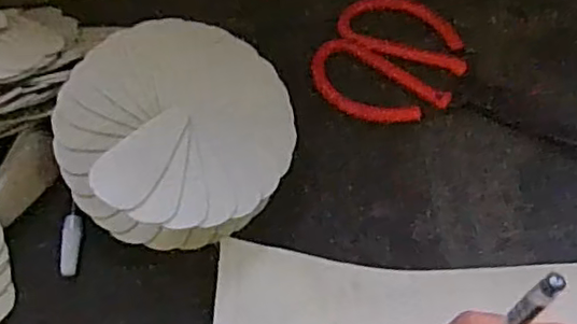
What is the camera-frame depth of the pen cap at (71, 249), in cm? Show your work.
Opposite edges: (74, 212), (68, 278)
Actual span across the view ≈ 4.0 cm
Span in the image = √((74 − 68)² + (278 − 212)²) = 66 px
Focal length ≈ 660 px
Depth = focal length × actual span / span in the image = 660 × 4.0 / 66 = 40.0 cm
